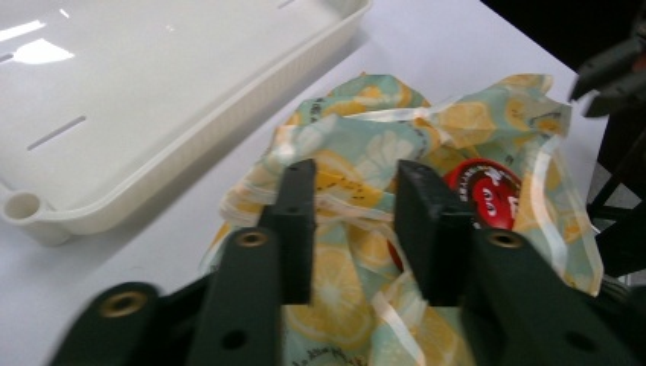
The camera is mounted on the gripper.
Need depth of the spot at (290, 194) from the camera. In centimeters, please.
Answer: 9.0 cm from the camera.
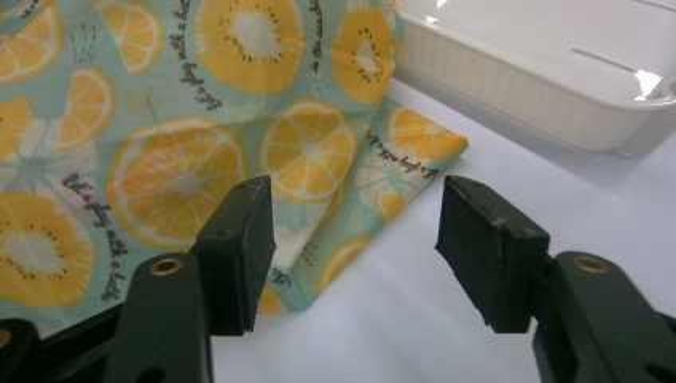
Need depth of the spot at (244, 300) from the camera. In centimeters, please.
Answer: 7.1 cm from the camera.
